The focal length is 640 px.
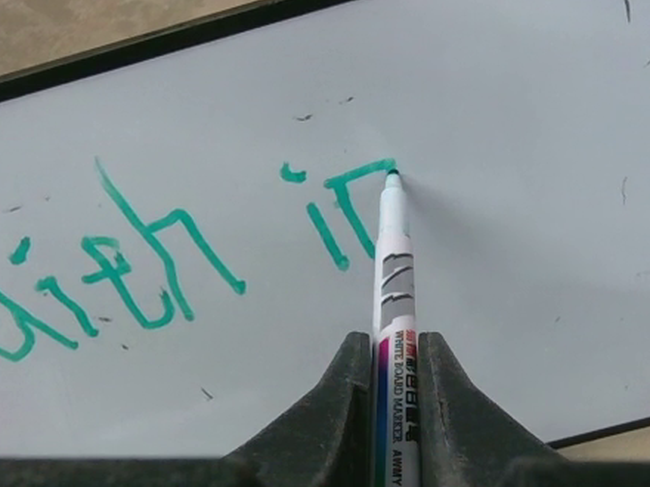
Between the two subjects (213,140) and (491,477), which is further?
(213,140)

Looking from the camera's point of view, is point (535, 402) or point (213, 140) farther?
point (535, 402)

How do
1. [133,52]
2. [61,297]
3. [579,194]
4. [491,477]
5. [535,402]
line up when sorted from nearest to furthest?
1. [491,477]
2. [133,52]
3. [579,194]
4. [61,297]
5. [535,402]

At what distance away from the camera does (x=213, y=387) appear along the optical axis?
0.24 m

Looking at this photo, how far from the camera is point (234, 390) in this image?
0.24m

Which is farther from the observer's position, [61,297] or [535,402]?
[535,402]

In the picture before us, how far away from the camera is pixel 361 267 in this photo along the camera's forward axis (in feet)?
0.70

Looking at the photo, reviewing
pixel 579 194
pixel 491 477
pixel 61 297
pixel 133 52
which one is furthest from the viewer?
pixel 61 297

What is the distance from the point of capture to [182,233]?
206mm

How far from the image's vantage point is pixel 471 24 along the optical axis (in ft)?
0.55

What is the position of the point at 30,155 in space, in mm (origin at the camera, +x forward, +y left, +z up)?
(191, 81, 24)

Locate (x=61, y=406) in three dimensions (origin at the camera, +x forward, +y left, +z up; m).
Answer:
(0.246, 0.096, -0.061)

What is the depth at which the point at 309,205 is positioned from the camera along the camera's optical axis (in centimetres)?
20.1

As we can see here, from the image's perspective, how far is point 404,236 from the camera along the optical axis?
17.0 centimetres

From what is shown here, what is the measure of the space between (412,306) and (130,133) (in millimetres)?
94

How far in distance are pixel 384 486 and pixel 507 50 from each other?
0.401 ft

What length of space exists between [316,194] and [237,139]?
0.093 ft

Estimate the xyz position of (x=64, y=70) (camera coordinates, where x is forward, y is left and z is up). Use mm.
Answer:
(177, 67, 45)

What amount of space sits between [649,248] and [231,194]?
141mm

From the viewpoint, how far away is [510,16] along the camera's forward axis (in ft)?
0.55

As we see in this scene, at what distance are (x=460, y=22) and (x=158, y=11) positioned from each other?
0.975ft

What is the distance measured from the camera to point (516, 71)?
17.5 cm

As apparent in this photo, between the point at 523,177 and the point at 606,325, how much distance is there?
0.252 feet
